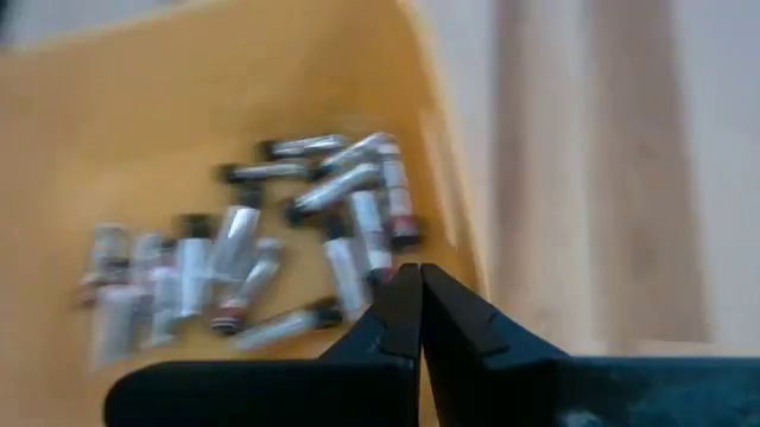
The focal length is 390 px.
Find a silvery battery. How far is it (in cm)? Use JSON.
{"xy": [315, 146], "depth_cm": 19.3}
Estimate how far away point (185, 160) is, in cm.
20.6
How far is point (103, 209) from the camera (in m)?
0.21
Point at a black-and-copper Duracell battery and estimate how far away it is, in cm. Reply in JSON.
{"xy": [317, 316], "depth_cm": 17.3}
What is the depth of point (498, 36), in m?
0.20
